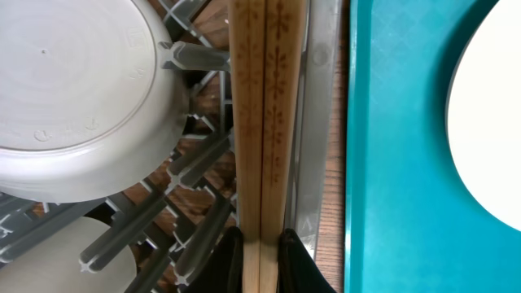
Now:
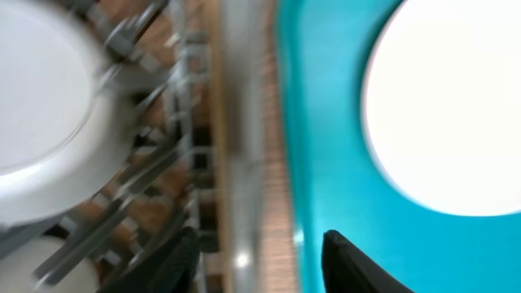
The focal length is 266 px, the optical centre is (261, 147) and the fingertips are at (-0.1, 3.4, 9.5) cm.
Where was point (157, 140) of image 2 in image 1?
[210, 126]
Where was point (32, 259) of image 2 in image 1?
[80, 237]
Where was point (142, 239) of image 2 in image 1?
[181, 229]
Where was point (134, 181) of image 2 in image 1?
[187, 172]
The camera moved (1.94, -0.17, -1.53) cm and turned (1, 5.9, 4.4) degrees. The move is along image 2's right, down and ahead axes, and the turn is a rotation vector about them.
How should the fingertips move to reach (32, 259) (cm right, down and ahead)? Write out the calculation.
Same point in image 1: (80, 237)
Lens distortion: small, but there's too little parallax to triangulate reliably
Estimated depth: about 18.0 cm
Right of the camera: about -15.7 cm
Down from the camera: about 7.7 cm
Offset = (right, down, depth) - fingertips = (-15.7, 7.7, 18.0) - (-0.1, 3.4, 9.5) = (-15.6, 4.3, 8.5) cm
If I closed now, would that point be between the fingertips? no
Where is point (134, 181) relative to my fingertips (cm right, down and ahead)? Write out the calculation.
Same point in image 1: (187, 172)
Lens distortion: small
With the camera's turn undone = (187, 172) rotated by (-1, -5.9, -4.4) degrees = (159, 185)
Disparity in x = 159 - 134 = 25 px
Pixels from centre = 159 - 261 = -102 px
Depth = (focal length * move right - pixels from centre * move ahead) / disparity = (266 * 1.94 - (-102) * (-1.53)) / 25 = (516.04 - 156.06) / 25 = 359.98 / 25 = 14.4 cm
Right of the camera = (x - centre x) * depth / focal length = (134 - 261) * 14.4 / 266 = -6.9 cm
Down from the camera = (y - centre y) * depth / focal length = (181 - 147) * 14.4 / 266 = 1.8 cm
Offset = (right, down, depth) - fingertips = (-6.9, 1.8, 14.4) - (-0.1, 3.4, 9.5) = (-6.8, -1.6, 4.9) cm
If I closed now, would that point be between the fingertips? no
